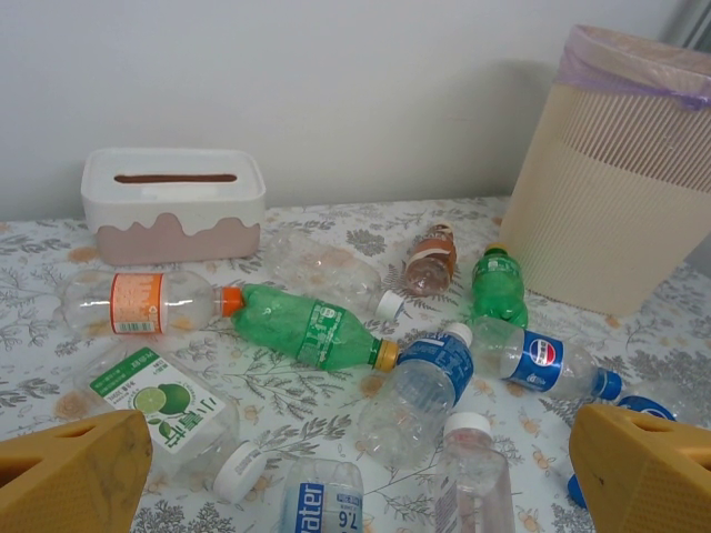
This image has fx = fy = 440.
If you listed the objects in the order a Hebrew reader scans a line, which comes first, the orange-label bottle seen at (134, 291) or the green bottle seen at (312, 330)? the green bottle
A sideways reach starts at the orange-label bottle seen at (134, 291) and ends at the green bottle seen at (312, 330). Which image direction is that, left or right? right
